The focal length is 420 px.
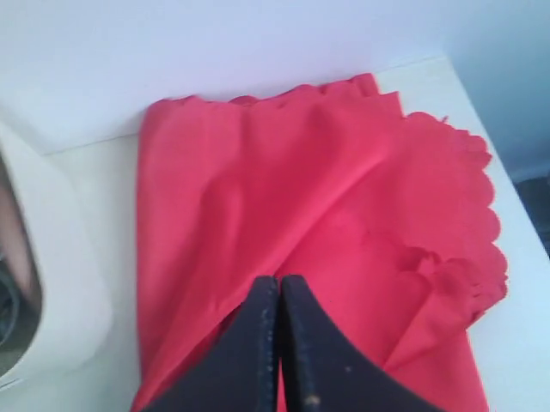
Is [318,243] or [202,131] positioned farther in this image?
[202,131]

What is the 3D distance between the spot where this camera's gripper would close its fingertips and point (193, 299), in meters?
0.263

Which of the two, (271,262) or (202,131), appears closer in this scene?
(271,262)

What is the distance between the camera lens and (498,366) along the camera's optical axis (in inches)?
15.23

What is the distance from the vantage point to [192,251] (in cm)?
41.4

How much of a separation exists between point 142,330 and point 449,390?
278 mm

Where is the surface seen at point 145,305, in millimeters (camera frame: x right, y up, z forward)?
(-121, -110, 403)

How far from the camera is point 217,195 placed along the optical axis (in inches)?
17.19

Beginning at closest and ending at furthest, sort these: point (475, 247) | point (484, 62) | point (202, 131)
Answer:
1. point (475, 247)
2. point (202, 131)
3. point (484, 62)

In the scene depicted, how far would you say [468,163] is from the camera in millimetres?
433

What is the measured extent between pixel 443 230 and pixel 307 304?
0.338 metres

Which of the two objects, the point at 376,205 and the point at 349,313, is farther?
the point at 376,205

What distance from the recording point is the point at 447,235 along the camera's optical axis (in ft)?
1.304

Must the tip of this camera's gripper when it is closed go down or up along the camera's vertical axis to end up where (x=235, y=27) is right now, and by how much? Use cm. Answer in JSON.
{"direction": "up", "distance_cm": 17.4}

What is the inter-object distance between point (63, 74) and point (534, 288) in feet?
1.558

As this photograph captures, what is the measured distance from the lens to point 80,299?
0.348 metres

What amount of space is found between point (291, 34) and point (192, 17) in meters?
0.096

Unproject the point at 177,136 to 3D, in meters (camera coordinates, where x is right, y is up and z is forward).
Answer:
(-0.099, 0.056, 0.437)

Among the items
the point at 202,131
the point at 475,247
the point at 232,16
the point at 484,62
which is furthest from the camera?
the point at 484,62

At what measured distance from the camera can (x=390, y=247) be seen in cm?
39.6

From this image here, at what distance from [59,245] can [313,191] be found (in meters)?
0.222

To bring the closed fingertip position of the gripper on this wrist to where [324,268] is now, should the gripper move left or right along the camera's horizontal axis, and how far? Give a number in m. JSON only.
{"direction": "right", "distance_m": 0.044}

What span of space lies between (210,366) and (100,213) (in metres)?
0.425

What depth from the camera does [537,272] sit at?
41.2cm

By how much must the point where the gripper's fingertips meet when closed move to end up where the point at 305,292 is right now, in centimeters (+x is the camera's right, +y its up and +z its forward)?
(0.6, 0.9, -1.6)

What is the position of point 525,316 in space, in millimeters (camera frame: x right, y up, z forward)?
(236, -118, 400)

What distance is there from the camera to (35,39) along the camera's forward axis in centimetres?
32.7
